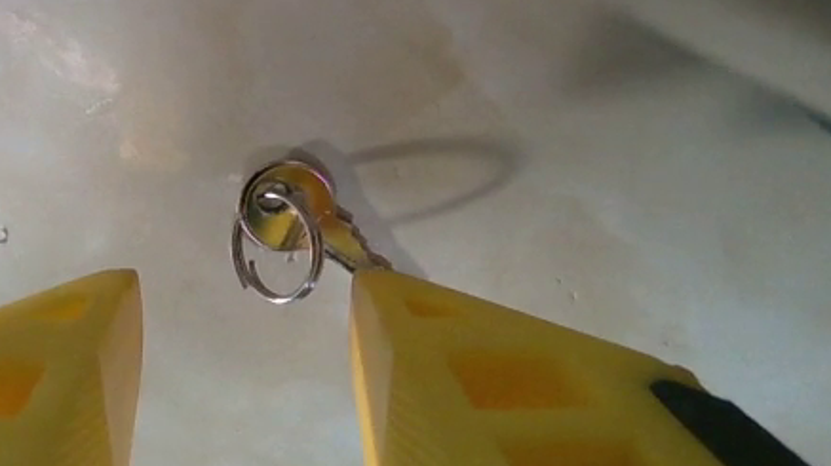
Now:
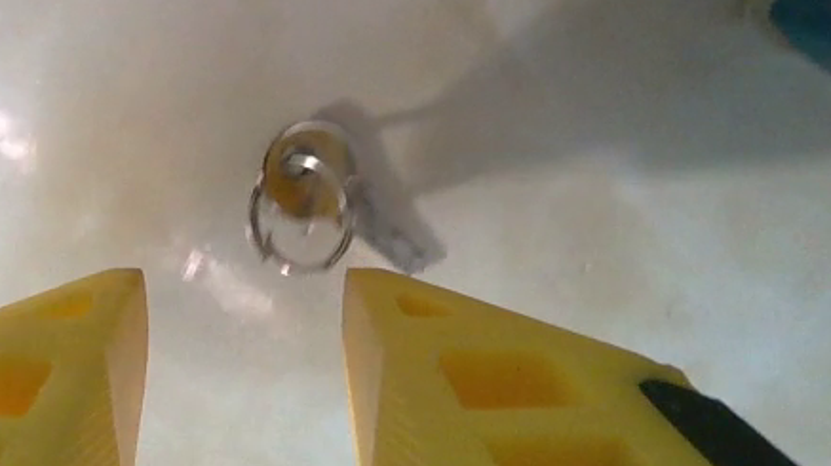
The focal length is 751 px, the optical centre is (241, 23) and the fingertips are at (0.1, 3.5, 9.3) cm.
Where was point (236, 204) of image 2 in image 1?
[221, 234]
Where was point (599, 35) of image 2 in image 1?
[567, 78]
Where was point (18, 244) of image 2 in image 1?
[34, 262]
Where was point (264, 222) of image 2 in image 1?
[247, 250]
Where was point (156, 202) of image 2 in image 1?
[151, 228]
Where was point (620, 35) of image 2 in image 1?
[591, 76]
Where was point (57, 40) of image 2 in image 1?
[51, 88]
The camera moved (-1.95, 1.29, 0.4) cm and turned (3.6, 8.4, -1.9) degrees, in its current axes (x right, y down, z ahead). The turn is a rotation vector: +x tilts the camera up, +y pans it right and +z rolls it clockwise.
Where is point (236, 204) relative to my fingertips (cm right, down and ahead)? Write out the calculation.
In image 1: (221, 234)
Lens distortion: small
With the camera's turn undone = (221, 234) rotated by (-3.6, -8.4, 1.9) degrees = (100, 287)
Shift in x = 100 - 236 = -136 px
Pixels from centre = 100 - 241 = -141 px
Depth = (focal length * move right - pixels from centre * move ahead) / shift = (751 * (-1.95) - (-141) * 0.4) / (-136) = (-1464.45 - (-56.4)) / (-136) = -1408.05 / (-136) = 10.4 cm
Right of the camera = (x - centre x) * depth / focal length = (236 - 241) * 10.4 / 751 = -0.1 cm
Down from the camera = (y - centre y) * depth / focal length = (204 - 23) * 10.4 / 751 = 2.5 cm
From the fingertips = (right, down, depth) - fingertips = (-0.1, 2.5, 10.4) - (0.1, 3.5, 9.3) = (-0.2, -1.0, 1.1) cm
If I closed now, would that point be between the fingertips? maybe
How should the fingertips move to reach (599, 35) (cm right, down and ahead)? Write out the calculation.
In image 1: (567, 78)
Lens distortion: small
With the camera's turn undone = (567, 78) rotated by (-3.6, -8.4, 1.9) degrees = (442, 130)
Shift in x = 442 - 599 = -157 px
Pixels from centre = 442 - 241 = 201 px
Depth = (focal length * move right - pixels from centre * move ahead) / shift = (751 * (-1.95) - 201 * 0.4) / (-157) = (-1464.45 - 80.4) / (-157) = -1544.85 / (-157) = 9.8 cm
Right of the camera = (x - centre x) * depth / focal length = (599 - 241) * 9.8 / 751 = 4.7 cm
Down from the camera = (y - centre y) * depth / focal length = (35 - 23) * 9.8 / 751 = 0.2 cm
From the fingertips = (right, down, depth) - fingertips = (4.7, 0.2, 9.8) - (0.1, 3.5, 9.3) = (4.6, -3.3, 0.5) cm
If I closed now, would that point be between the fingertips? no
